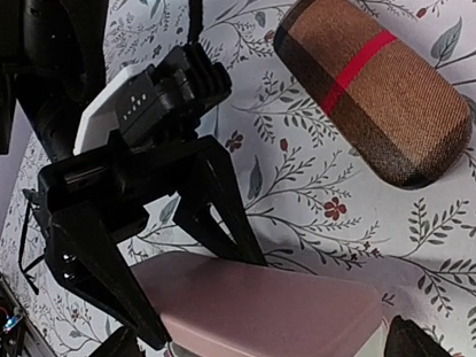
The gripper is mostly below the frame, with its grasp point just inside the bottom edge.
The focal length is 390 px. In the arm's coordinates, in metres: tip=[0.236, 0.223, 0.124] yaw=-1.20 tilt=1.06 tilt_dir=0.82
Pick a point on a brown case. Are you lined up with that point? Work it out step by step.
Brown case: at (389, 102)
Where the gripper would land if lowered straight down: (355, 335)
Gap right in the image: about 0.020 m
Gap up in the image: about 0.106 m
Image right, in the arm's axes = (cos(yaw), sin(yaw)) = (cos(-1.20), sin(-1.20)) = (0.362, -0.932)
Image up, in the arm's axes = (-sin(yaw), cos(yaw)) = (0.932, 0.362)
Move = gap right * image right + gap up * image up = 0.020 * (0.362, -0.932) + 0.106 * (0.932, 0.362) = (0.106, 0.020) m
Target = tip + move = (0.236, 0.223) + (0.106, 0.020) = (0.342, 0.243) m
Length of the move = sqrt(0.106^2 + 0.020^2) = 0.108 m
Lined up (within 0.02 m)? 0.108 >= 0.02, so no
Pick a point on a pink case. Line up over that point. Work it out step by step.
Pink case: at (285, 328)
Where the gripper would land if lowered straight down: (355, 335)
Gap right in the image: about -0.026 m
Gap up in the image: about 0.005 m
Image right, in the arm's axes = (cos(yaw), sin(yaw)) = (cos(-1.20), sin(-1.20)) = (0.362, -0.932)
Image up, in the arm's axes = (-sin(yaw), cos(yaw)) = (0.932, 0.362)
Move = gap right * image right + gap up * image up = -0.026 * (0.362, -0.932) + 0.005 * (0.932, 0.362) = (-0.005, 0.026) m
Target = tip + move = (0.236, 0.223) + (-0.005, 0.026) = (0.231, 0.249) m
Length of the move = sqrt((-0.005)^2 + 0.026^2) = 0.026 m
Lined up before the move (within 0.02 m)? 0.026 >= 0.02, so no
